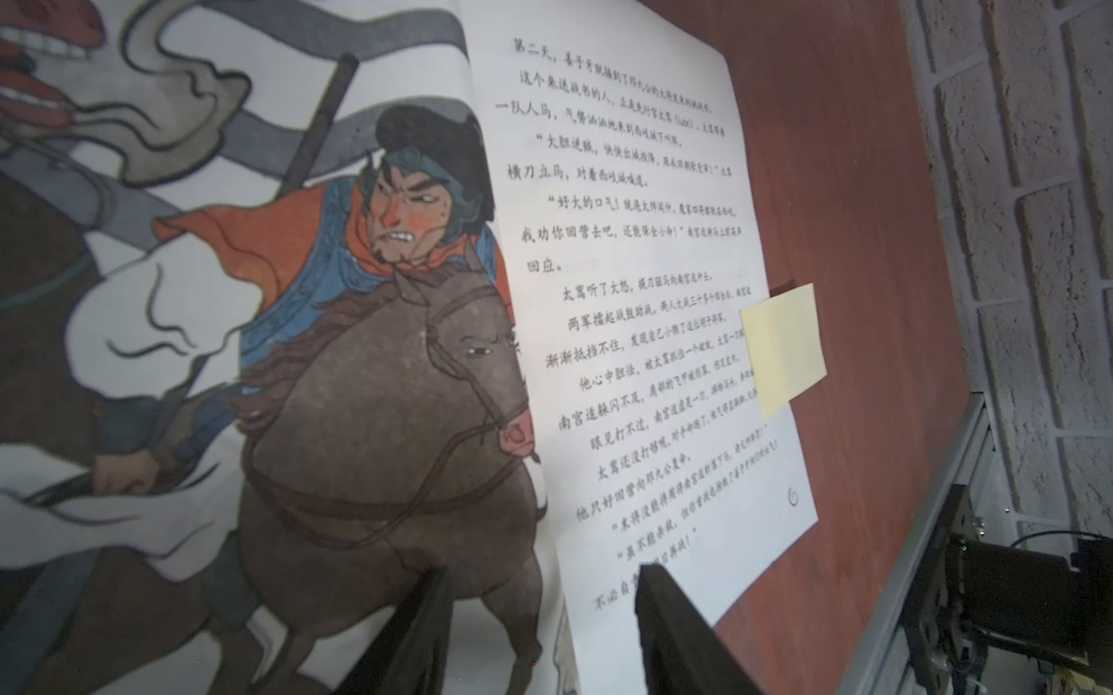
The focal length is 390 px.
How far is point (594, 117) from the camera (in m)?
0.135
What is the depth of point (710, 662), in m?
0.063
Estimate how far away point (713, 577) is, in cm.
15.7
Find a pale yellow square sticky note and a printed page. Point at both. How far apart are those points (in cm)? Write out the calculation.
Pale yellow square sticky note: at (778, 322), depth: about 20.4 cm
Printed page: at (604, 97), depth: about 13.9 cm
Offset in the image plane: about 12.3 cm
Depth offset = 20.4 - 13.9 = 6.5 cm
Straight-line distance = sqrt(offset in the image plane^2 + depth offset^2) = sqrt(12.3^2 + 6.5^2) = 13.9 cm
